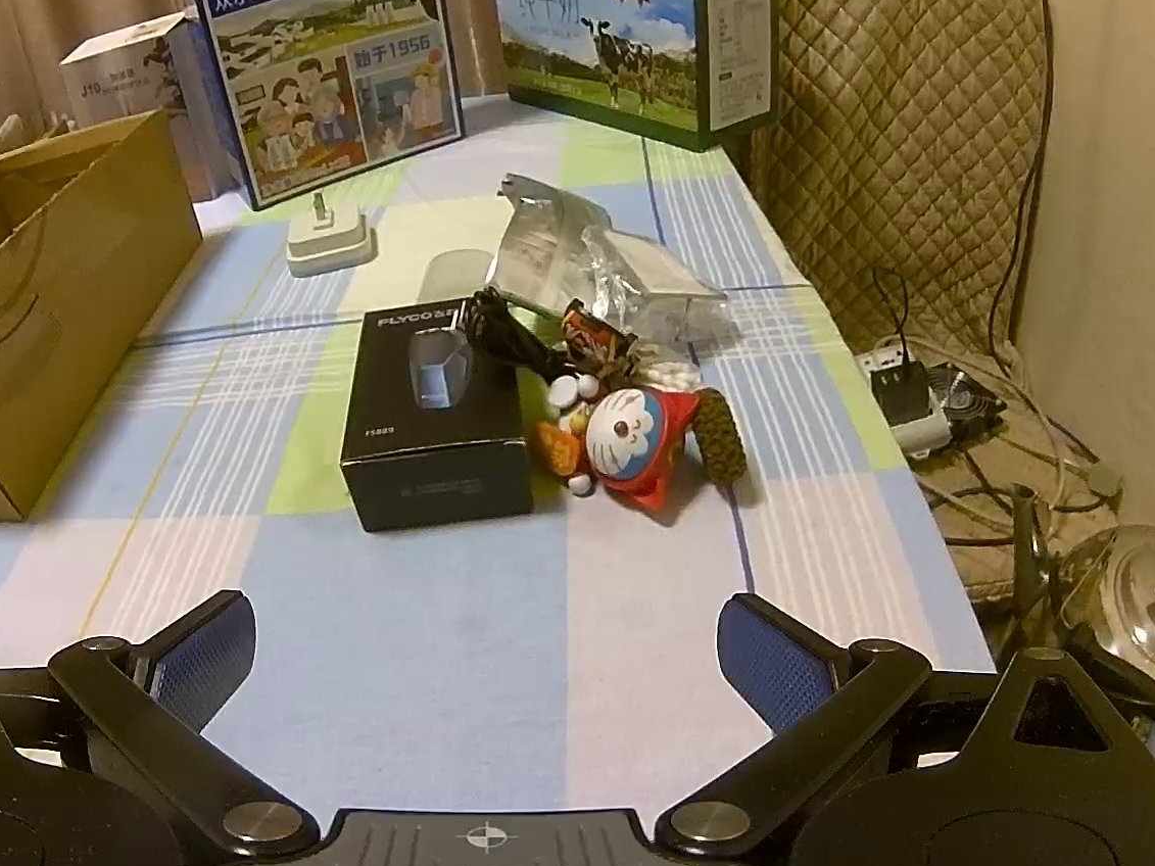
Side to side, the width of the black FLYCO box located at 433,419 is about 7.7 cm.
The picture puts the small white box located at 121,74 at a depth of 61.8 cm.
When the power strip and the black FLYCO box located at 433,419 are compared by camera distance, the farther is the power strip.
